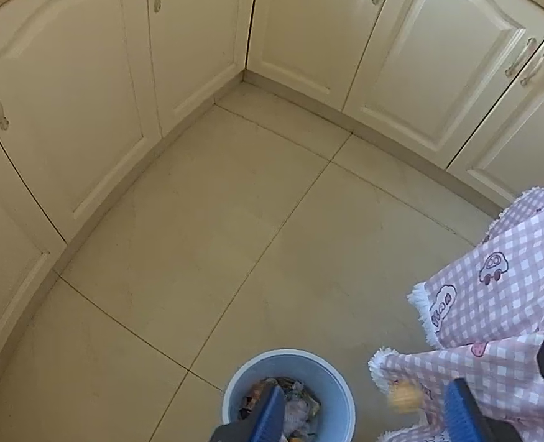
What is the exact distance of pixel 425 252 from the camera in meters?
1.105

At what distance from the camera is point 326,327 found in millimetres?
968

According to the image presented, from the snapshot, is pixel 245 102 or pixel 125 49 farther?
pixel 245 102

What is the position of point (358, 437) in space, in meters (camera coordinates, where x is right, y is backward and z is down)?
(0.197, -0.817, 0.533)

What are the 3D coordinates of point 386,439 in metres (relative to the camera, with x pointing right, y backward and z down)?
(0.220, -0.662, 0.445)

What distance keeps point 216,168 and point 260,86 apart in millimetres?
419

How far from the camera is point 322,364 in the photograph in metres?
0.671

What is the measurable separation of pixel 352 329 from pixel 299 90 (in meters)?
0.835

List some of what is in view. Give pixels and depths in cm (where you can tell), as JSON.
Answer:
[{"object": "light blue bin", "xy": [335, 426], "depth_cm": 68.8}, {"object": "blurred yellow-brown scrap", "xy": [403, 396]}]

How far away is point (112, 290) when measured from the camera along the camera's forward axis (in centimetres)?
98.1

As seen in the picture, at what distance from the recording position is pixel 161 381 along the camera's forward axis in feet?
2.853

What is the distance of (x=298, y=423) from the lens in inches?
30.93

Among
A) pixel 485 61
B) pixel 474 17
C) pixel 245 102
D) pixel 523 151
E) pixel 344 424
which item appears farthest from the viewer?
pixel 245 102

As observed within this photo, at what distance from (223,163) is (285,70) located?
0.392 m

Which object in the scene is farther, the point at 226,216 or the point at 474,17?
the point at 226,216

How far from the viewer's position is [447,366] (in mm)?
425

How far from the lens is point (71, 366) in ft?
2.845

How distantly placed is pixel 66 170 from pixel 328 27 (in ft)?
2.653
